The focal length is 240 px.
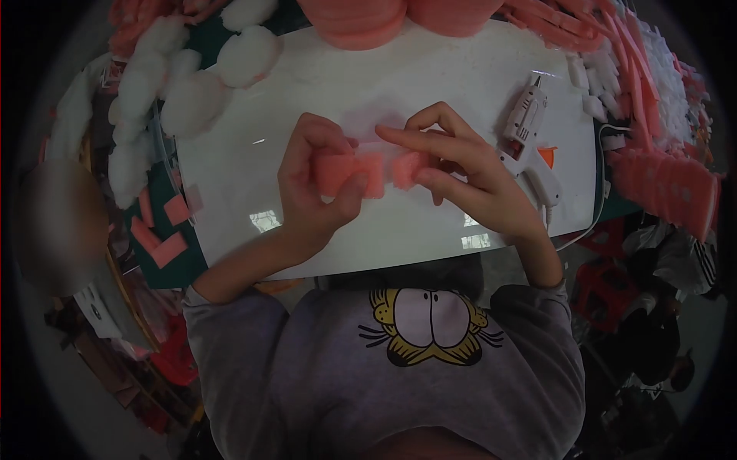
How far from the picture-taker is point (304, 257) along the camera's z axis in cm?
20.7

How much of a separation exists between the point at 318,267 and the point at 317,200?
0.135m

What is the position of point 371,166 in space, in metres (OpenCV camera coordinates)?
(-0.002, -0.042, 0.146)

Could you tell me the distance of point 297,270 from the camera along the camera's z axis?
28.0 cm

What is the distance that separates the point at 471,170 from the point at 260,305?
298mm

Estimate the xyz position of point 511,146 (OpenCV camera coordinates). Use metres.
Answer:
(0.151, -0.094, 0.218)

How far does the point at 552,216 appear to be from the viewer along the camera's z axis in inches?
10.13

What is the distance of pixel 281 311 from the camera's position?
30.9 cm

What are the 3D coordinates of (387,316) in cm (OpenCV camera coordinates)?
(1.6, 10.0, 26.8)

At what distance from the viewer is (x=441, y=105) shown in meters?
0.159

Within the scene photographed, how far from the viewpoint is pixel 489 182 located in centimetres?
14.9

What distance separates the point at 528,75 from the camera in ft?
0.650

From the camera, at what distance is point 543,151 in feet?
0.705

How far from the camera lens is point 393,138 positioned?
0.157 metres
